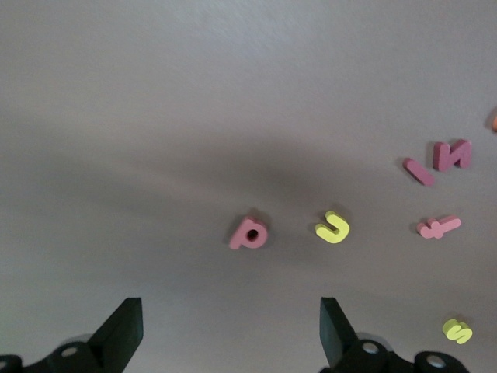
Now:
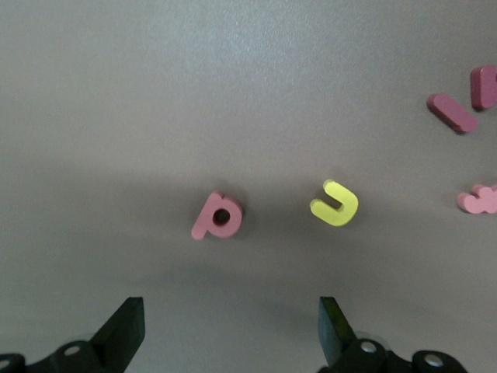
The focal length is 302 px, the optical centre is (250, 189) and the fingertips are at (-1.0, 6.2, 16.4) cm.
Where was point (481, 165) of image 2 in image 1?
[434, 205]
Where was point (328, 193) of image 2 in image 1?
[328, 221]
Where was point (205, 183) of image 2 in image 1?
[241, 209]
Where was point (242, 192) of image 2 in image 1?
[268, 217]
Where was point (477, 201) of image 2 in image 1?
[429, 230]
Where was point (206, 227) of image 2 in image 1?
[240, 241]
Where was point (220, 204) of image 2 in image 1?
[252, 226]
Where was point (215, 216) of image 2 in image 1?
[248, 234]
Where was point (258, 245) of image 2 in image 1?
[276, 254]
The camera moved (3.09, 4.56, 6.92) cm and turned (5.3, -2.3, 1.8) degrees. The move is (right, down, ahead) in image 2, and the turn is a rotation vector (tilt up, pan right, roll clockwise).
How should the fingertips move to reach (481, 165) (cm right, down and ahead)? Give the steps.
In image 1: (434, 205)
Lens distortion: small
Without the rotation = (434, 205) rotated by (-5.3, 2.3, -1.8) degrees = (454, 228)
Shift in y = 228 - 165 = 63 px
Pixels from centre = 228 - 189 = 39 px
Depth = (focal length * move down - pixels from centre * move ahead) / shift = (302 * 4.56 - 39 * 6.92) / 63 = (1377.12 - 269.88) / 63 = 1107.24 / 63 = 17.6 cm
Right of the camera ≈ 13.6 cm
Down from the camera ≈ -1.5 cm
From the fingertips = (right, down, depth) - fingertips = (13.6, -1.5, 17.6) - (-1.0, 6.2, 16.4) = (14.6, -7.7, 1.2) cm
Would the fingertips close on that exact spot? no
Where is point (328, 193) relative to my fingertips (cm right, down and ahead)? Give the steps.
In image 1: (328, 221)
Lens distortion: small
Without the rotation = (328, 221) rotated by (-5.3, 2.3, -1.8) degrees = (344, 247)
Shift in y = 247 - 193 = 54 px
Pixels from centre = 247 - 189 = 58 px
Depth = (focal length * move down - pixels from centre * move ahead) / shift = (302 * 4.56 - 58 * 6.92) / 54 = (1377.12 - 401.36) / 54 = 975.76 / 54 = 18.1 cm
Right of the camera = (x - centre x) * depth / focal length = (328 - 250) * 18.1 / 302 = 4.7 cm
Down from the camera = (y - centre y) * depth / focal length = (193 - 189) * 18.1 / 302 = 0.2 cm
From the fingertips = (right, down, depth) - fingertips = (4.7, 0.2, 18.1) - (-1.0, 6.2, 16.4) = (5.7, -6.0, 1.7) cm
Would the fingertips close on that exact spot? no
